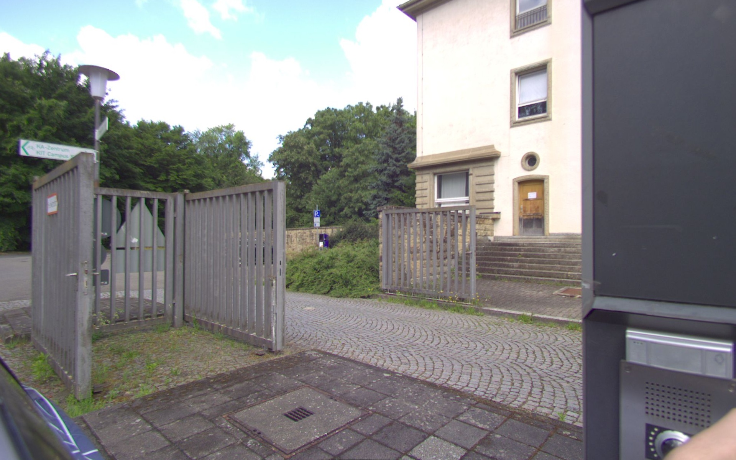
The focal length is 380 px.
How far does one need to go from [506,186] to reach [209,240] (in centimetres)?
1246

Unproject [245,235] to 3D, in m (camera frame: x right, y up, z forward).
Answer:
(-1.63, -0.09, 5.34)

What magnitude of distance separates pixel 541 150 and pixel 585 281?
5.97 meters

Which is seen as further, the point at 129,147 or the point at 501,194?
the point at 129,147

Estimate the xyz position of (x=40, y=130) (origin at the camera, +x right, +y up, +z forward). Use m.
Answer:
(-28.64, 8.53, 34.00)

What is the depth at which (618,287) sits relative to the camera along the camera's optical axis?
964 centimetres

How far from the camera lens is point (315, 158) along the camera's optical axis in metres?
49.0

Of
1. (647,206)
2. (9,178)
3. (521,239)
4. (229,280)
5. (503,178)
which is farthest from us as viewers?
(9,178)

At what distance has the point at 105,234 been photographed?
4560cm

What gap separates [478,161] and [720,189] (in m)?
7.60

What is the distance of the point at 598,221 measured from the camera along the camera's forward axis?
13077 mm

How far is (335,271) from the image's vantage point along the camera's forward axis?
441 inches

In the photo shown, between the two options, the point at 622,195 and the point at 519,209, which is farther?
the point at 519,209

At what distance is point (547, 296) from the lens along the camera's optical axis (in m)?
9.20

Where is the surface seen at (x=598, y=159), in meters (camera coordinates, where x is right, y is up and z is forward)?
(8.06, 2.31, 13.07)

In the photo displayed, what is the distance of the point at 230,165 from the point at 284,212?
228 feet

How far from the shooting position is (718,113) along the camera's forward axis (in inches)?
436

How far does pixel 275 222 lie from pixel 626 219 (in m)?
12.4

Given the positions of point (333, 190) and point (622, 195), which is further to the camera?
point (333, 190)

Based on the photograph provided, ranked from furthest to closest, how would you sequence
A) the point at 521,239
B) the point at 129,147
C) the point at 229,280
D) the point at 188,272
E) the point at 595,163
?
the point at 129,147, the point at 521,239, the point at 595,163, the point at 188,272, the point at 229,280

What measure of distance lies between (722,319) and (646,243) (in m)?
5.62

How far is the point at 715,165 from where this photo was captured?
11.1 metres

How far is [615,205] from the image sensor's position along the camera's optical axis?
12.9m
